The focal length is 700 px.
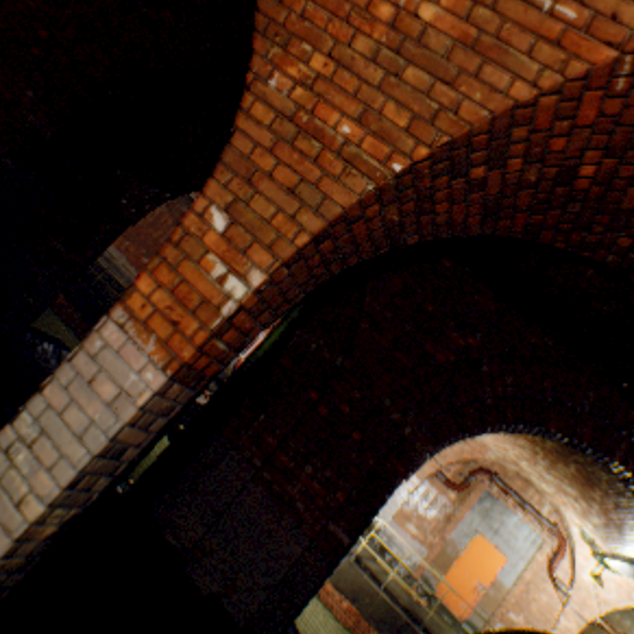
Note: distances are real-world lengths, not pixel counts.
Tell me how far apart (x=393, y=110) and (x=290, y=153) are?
566 millimetres

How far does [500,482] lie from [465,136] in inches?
791

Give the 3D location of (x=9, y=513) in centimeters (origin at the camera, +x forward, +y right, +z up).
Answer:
(335, -135, -82)

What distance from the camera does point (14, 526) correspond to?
10.9 feet

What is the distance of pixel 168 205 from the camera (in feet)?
86.0

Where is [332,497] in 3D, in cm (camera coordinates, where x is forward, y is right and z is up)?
(777, 17, -177)

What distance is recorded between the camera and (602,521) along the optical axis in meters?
16.1

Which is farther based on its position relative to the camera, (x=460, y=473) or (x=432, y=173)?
(x=460, y=473)

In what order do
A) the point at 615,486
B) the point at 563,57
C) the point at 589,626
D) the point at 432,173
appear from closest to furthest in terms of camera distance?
the point at 563,57 < the point at 432,173 < the point at 615,486 < the point at 589,626

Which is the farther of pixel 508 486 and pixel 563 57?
pixel 508 486

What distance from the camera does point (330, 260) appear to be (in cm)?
368

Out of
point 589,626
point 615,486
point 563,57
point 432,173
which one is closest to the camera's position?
point 563,57

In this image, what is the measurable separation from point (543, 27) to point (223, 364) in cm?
228

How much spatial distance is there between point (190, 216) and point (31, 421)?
1.19m

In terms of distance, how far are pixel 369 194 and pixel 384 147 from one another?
0.79 ft

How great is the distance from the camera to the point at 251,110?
3.43 meters

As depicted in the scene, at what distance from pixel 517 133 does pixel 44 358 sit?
957cm

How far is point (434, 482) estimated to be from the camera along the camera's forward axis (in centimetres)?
2227

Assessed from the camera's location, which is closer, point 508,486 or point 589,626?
point 508,486

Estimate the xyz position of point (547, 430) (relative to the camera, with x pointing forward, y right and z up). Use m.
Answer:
(7.79, 2.46, -1.12)

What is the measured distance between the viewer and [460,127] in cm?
295

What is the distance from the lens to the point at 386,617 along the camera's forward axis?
19.5 meters

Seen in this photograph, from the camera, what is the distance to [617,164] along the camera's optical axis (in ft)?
11.0
